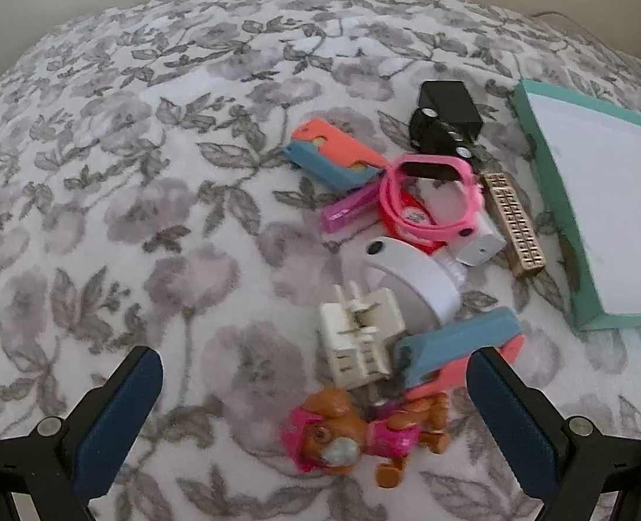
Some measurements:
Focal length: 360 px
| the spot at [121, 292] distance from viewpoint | 22 centimeters |
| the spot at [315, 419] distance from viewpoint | 15 centimeters |
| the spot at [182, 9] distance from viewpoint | 44 centimeters |
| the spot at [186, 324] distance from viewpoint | 21 centimeters |
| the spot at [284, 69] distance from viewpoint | 33 centimeters |
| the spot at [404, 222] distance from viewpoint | 20 centimeters |
